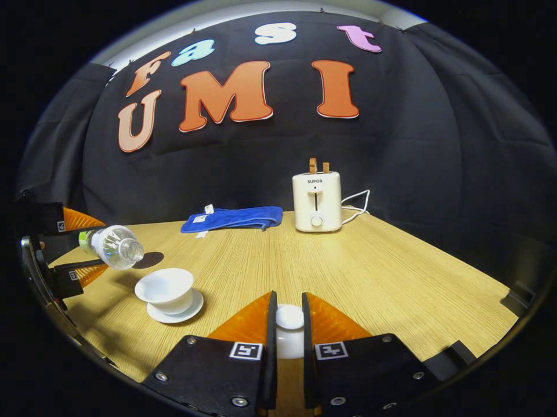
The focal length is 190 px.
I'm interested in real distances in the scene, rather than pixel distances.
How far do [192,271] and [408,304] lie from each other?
0.370 metres

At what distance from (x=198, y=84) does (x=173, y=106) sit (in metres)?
0.150

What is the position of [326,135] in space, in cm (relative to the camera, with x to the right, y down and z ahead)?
(18.1, -31.8, 64.2)

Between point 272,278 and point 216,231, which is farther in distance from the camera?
point 216,231

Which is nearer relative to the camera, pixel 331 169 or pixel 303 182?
pixel 303 182

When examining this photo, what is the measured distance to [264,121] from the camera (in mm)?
636

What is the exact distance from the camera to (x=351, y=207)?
28.44 inches

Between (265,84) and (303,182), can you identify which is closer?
(303,182)

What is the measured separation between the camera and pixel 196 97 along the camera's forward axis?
59.3 cm

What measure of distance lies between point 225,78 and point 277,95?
245mm

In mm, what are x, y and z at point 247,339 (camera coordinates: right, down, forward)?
(-16, 74, 70)

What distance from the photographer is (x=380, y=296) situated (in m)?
0.197

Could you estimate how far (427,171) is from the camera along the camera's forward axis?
54.0 cm

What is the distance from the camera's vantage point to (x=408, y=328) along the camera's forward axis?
12.3 cm

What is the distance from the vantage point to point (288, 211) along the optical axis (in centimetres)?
76.2

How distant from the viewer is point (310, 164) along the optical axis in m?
0.557

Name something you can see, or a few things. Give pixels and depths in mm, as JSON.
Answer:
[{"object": "folded blue cloth", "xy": [234, 219], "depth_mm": 629}, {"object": "cream toaster", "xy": [316, 201], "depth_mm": 469}, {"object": "small dark round coaster", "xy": [151, 259], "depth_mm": 371}, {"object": "white porcelain teacup lid", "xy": [290, 330], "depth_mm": 85}, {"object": "light wooden desk", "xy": [378, 278], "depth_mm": 241}]

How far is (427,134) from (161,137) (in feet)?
3.686
